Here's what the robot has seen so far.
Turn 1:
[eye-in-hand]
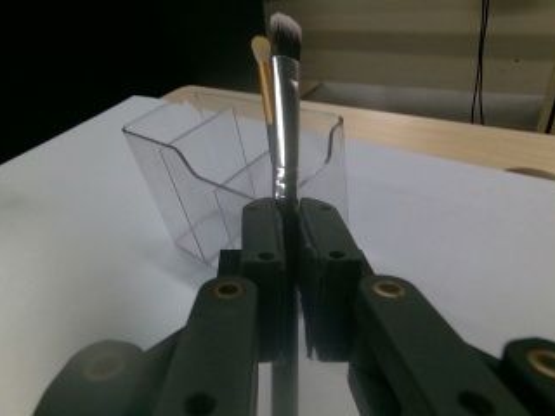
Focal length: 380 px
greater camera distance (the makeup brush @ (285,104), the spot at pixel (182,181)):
The spot at pixel (182,181).
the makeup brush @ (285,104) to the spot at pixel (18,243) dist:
33.6 centimetres.
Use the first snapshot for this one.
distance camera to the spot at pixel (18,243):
32.6 centimetres.
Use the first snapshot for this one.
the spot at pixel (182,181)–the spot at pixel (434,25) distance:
133.6 centimetres.
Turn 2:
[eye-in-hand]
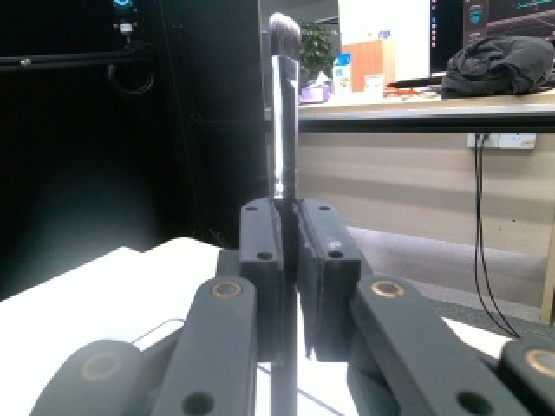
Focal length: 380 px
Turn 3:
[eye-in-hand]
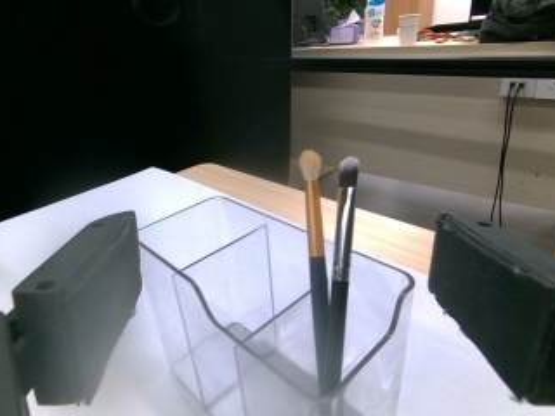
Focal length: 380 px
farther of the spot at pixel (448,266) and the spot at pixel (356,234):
The spot at pixel (356,234).
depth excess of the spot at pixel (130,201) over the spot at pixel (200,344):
29.9 centimetres.
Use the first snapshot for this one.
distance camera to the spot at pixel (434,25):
126.7 centimetres.
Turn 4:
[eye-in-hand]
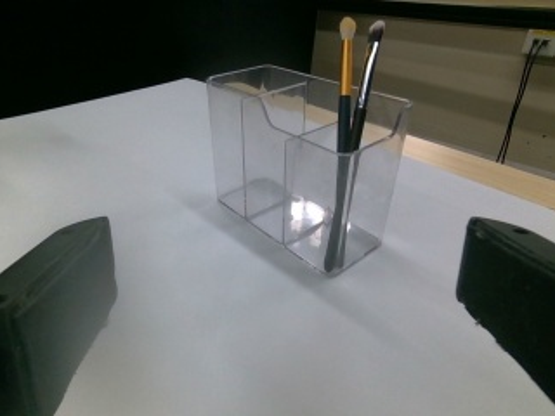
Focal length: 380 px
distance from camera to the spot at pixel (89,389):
17.0 centimetres.
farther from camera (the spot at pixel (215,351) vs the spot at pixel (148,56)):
The spot at pixel (148,56).
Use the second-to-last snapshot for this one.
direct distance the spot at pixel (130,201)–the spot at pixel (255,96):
95.5 centimetres.
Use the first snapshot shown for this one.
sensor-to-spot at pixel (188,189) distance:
21.3 centimetres.
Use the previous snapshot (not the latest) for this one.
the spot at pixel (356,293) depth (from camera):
17.2 centimetres.
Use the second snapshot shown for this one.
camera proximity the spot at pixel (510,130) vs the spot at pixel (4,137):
The spot at pixel (510,130).
